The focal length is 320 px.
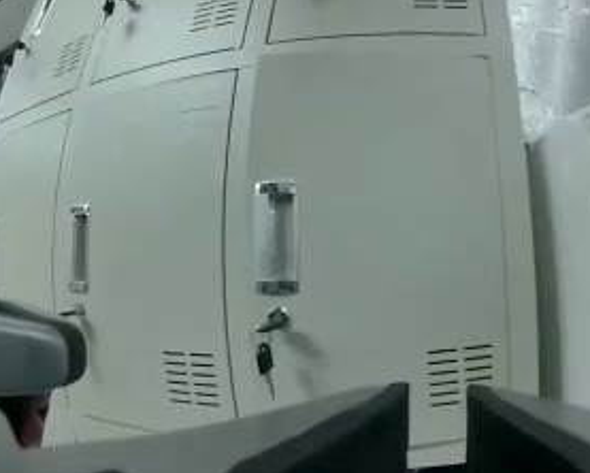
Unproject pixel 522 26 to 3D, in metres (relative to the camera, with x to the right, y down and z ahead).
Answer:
(0.297, -0.317, 0.332)

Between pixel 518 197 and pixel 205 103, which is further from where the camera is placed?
pixel 205 103

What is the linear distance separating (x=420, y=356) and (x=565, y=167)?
240 millimetres

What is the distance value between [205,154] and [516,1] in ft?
1.592

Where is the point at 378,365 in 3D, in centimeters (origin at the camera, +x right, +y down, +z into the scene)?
(7.2, 12.4, 29.1)

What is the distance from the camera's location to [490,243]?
0.268 m

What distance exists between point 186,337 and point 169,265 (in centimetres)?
8.0

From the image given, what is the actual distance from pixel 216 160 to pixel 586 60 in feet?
1.690

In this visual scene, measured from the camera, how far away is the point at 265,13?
14.97 inches

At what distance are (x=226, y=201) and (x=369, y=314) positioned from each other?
0.191 m

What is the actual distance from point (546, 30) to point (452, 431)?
546mm

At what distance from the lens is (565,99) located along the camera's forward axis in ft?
1.008

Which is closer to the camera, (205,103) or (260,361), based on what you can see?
(260,361)

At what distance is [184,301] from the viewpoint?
376 mm

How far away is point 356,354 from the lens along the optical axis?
0.978ft

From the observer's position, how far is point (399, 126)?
308 mm

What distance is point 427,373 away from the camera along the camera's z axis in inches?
10.97

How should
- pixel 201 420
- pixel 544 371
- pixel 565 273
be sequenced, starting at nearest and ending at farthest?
pixel 565 273 → pixel 544 371 → pixel 201 420

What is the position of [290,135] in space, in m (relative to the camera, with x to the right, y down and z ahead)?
(-0.008, -0.106, 0.347)

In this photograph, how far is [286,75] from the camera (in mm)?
358

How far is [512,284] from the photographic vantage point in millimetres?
259

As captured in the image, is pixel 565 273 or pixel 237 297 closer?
pixel 565 273

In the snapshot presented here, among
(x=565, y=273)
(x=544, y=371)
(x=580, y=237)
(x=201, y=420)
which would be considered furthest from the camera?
(x=201, y=420)
